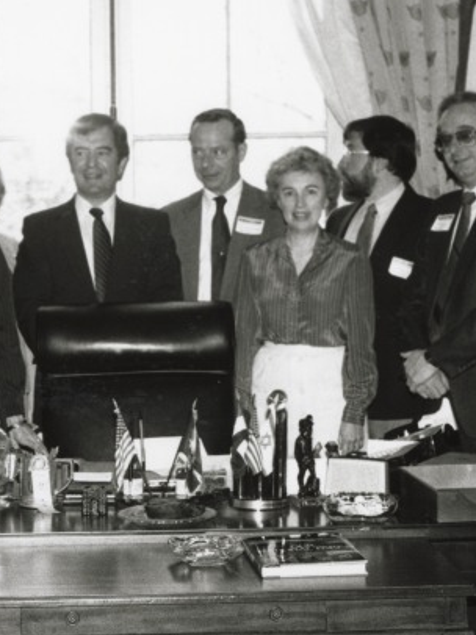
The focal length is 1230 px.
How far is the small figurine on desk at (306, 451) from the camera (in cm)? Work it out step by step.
Opposite edges: (306, 415), (307, 498)
True size ≈ 21.5 cm
Apparent size = √((307 − 306)² + (498 − 415)²) = 83 px
Distance from the camera = focal length × true size ÷ apparent size = 1230 × 21.5 ÷ 83 = 318.6 cm
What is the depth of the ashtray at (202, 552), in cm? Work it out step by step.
Opposite edges: (171, 551), (243, 548)
True size ≈ 15.9 cm
Apparent size = √((243 − 171)² + (551 − 548)²) = 72 px
Distance from the camera = focal length × true size ÷ apparent size = 1230 × 15.9 ÷ 72 = 271.6 cm
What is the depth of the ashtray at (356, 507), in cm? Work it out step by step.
Opposite edges: (324, 507), (397, 507)
True size ≈ 17.8 cm
Apparent size = 397 − 324 = 73 px
Distance from the camera = focal length × true size ÷ apparent size = 1230 × 17.8 ÷ 73 = 299.9 cm
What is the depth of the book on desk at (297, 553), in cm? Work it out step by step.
Opposite edges: (247, 558), (363, 554)
True size ≈ 24.9 cm
Apparent size = √((363 − 247)² + (558 − 554)²) = 116 px
Distance from the camera = focal length × true size ÷ apparent size = 1230 × 24.9 ÷ 116 = 264.0 cm
